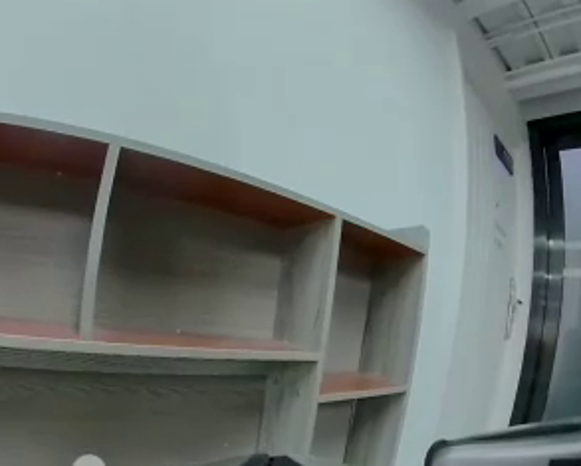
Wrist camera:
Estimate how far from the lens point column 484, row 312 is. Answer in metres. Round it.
~1.17 m.
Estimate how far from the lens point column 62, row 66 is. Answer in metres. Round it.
~0.37 m.
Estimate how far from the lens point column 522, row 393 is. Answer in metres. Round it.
~1.45 m.
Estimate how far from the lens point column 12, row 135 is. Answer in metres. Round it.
~0.25 m.
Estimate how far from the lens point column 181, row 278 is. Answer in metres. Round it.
~0.43 m.
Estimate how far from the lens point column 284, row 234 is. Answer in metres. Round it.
~0.55 m.
